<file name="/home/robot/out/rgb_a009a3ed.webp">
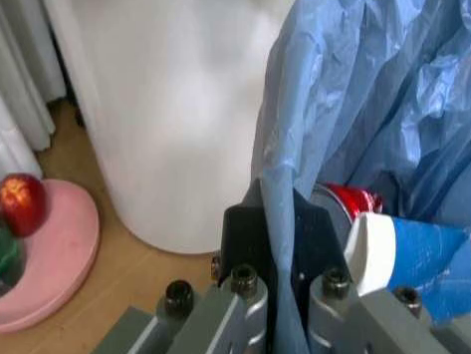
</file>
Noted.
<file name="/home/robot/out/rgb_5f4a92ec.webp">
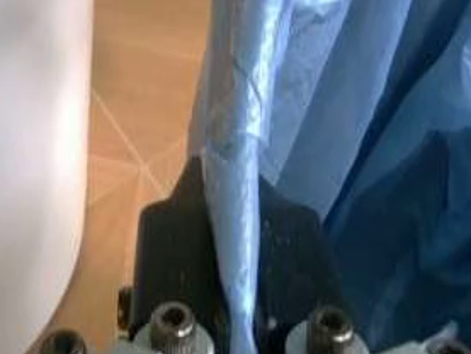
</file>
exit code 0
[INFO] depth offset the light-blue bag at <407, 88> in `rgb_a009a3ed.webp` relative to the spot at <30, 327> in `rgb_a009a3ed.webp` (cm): -26.1
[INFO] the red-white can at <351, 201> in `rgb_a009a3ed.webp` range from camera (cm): 20.0
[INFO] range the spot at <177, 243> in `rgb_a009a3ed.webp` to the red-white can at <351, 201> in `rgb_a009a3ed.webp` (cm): 35.4
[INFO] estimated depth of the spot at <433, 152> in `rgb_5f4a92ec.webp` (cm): 23.5
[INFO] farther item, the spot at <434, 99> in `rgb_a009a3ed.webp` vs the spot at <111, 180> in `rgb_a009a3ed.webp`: spot at <111, 180> in `rgb_a009a3ed.webp`
